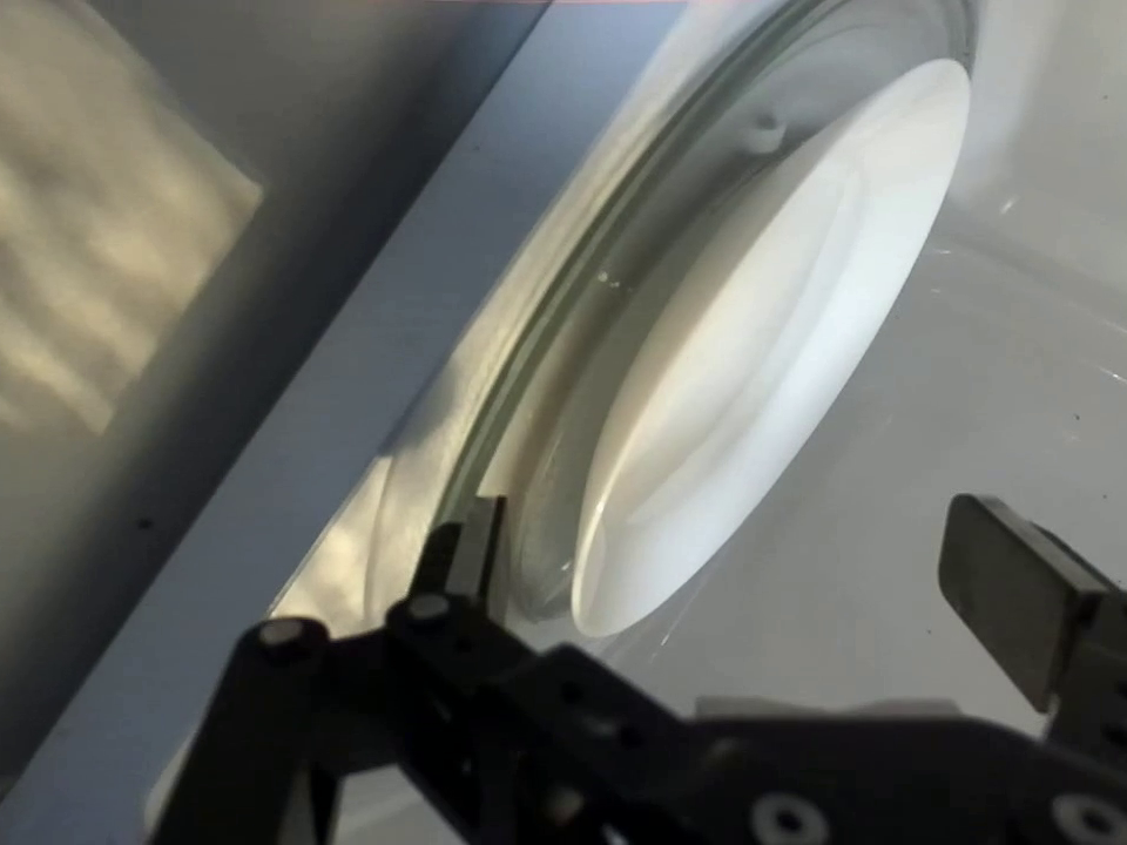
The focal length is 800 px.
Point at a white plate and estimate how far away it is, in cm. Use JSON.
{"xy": [775, 315], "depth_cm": 27.2}
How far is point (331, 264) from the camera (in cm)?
17.2
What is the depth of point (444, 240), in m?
0.16
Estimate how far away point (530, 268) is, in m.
0.15
